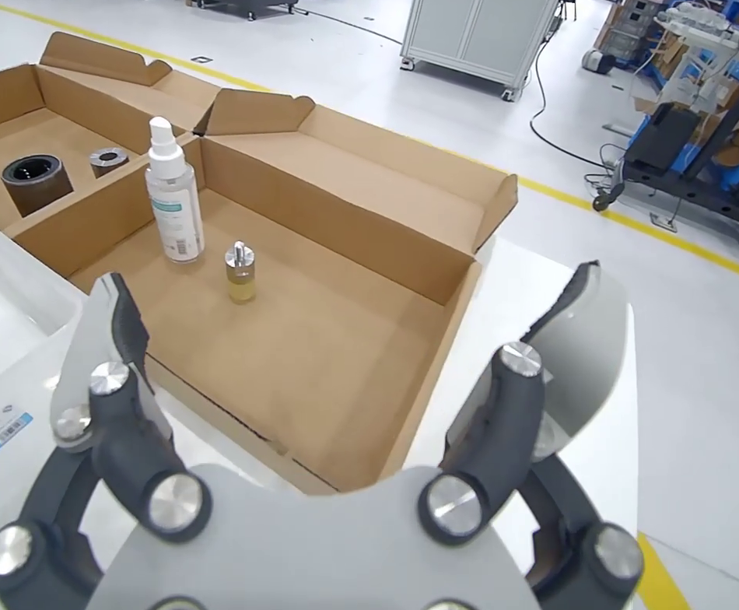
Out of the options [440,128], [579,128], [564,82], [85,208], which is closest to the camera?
[85,208]

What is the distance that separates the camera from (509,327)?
15.53 inches

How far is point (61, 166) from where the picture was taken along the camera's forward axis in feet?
0.989

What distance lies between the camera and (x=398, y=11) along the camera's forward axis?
4149mm

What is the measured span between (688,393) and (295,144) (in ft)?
4.526

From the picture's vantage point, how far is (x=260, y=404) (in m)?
0.285

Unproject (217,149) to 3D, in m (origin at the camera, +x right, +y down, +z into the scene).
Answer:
(-0.172, -0.171, 0.380)

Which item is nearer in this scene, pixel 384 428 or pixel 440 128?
pixel 384 428

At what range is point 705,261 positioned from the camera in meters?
1.712

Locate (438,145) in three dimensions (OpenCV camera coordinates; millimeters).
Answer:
(362, -855, 1947)

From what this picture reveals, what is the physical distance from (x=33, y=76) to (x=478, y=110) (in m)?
2.493

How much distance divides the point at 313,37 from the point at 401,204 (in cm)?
328.6

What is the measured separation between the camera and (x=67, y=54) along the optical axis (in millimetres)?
447

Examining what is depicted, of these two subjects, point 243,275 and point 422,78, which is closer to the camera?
point 243,275

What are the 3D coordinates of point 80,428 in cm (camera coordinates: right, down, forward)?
(-6.1, 2.6, 7.5)

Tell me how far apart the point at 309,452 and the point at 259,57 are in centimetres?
285.8

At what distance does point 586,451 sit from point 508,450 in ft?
0.999

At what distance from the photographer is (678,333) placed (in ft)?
4.496

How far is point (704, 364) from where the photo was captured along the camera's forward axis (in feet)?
4.245

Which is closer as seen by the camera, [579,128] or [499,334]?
[499,334]

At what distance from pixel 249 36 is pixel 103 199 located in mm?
3157

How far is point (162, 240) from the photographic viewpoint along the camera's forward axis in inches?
13.21

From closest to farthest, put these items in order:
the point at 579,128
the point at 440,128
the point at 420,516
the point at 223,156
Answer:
the point at 420,516
the point at 223,156
the point at 440,128
the point at 579,128
